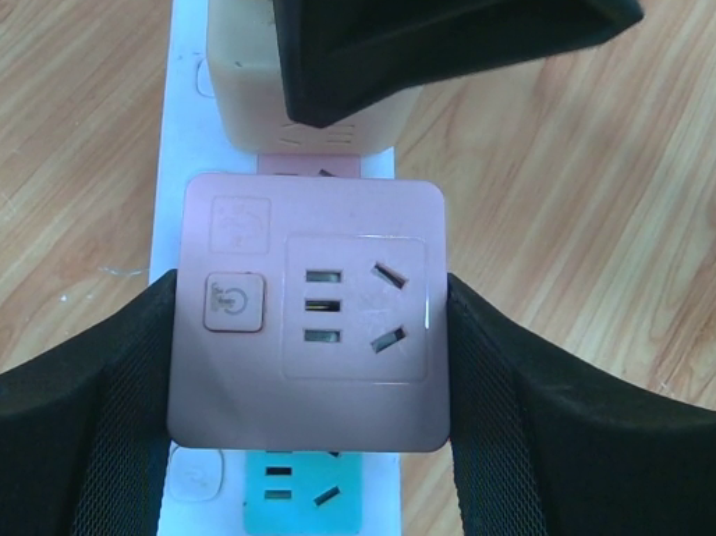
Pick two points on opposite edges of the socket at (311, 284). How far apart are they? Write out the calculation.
Physical span ≈ 5.7 cm
Endpoints: (307, 450), (314, 178)
Span in the image = √((314 − 307)² + (450 − 178)²) = 272 px
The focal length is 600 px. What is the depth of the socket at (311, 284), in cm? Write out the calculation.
Depth = focal length × physical span / span in the image = 600 × 5.7 / 272 = 12.6 cm
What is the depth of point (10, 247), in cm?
21.5
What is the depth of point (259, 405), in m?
0.122
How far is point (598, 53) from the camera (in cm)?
25.5
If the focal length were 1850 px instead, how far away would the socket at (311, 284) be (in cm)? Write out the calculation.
Depth = focal length × physical span / span in the image = 1850 × 5.7 / 272 = 38.8 cm
